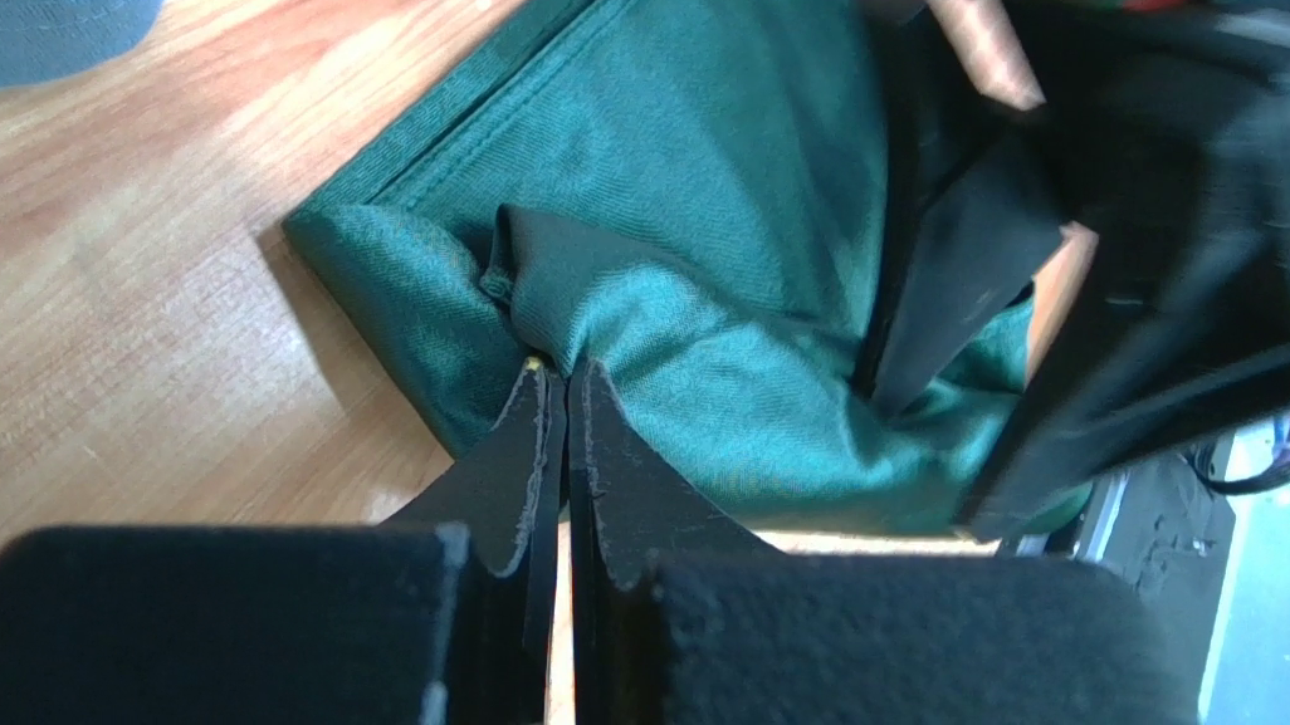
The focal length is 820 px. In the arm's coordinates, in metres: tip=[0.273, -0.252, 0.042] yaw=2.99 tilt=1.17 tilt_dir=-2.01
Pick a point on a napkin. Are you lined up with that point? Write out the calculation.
Napkin: at (661, 141)
Spot straight below the gripper: (477, 394)
Gap right in the picture ~ 0.051 m
Gap up in the picture ~ 0.069 m
Picture right, in the arm's axes = (cos(yaw), sin(yaw)) = (cos(2.99), sin(2.99)) = (-0.989, 0.151)
Picture up, in the arm's axes = (-sin(yaw), cos(yaw)) = (-0.151, -0.989)
Move = gap right * picture right + gap up * picture up = 0.051 * (-0.989, 0.151) + 0.069 * (-0.151, -0.989) = (-0.061, -0.061) m
Target = tip + move = (0.273, -0.252) + (-0.061, -0.061) = (0.212, -0.313) m
Distance to move = sqrt((-0.061)**2 + (-0.061)**2) = 0.086 m
Lined up (within 0.02 m)? 0.086 >= 0.02, so no
